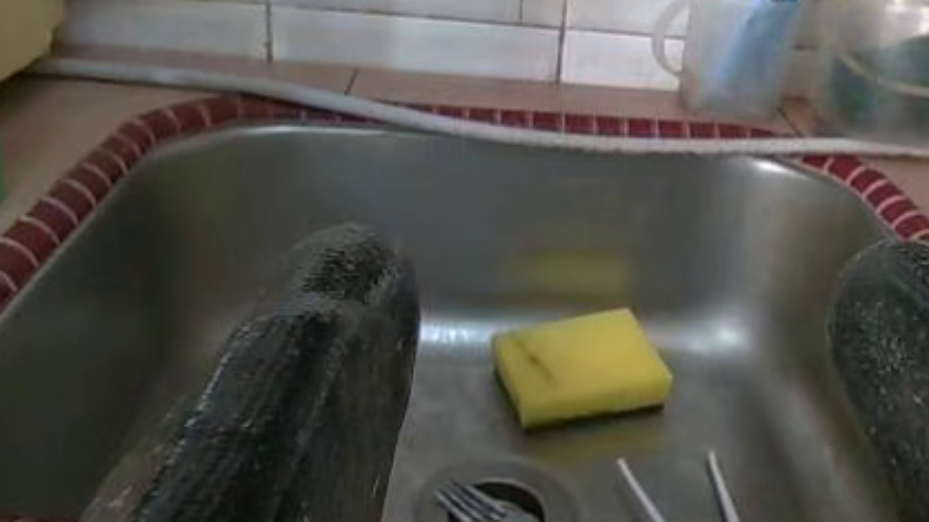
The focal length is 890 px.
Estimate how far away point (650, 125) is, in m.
0.555
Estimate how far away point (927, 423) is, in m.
0.081
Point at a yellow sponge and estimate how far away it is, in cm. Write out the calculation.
Position in the image: (581, 367)
Opposite edges: (499, 384), (658, 355)
Size in pixels = sqrt((658 - 499)^2 + (384 - 355)^2) = 162 px
Actual size ≈ 10.0 cm
Distance from the camera = focal length * actual size / size in pixels = 890 * 10.0 / 162 = 54.9 cm
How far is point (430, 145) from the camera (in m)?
0.529
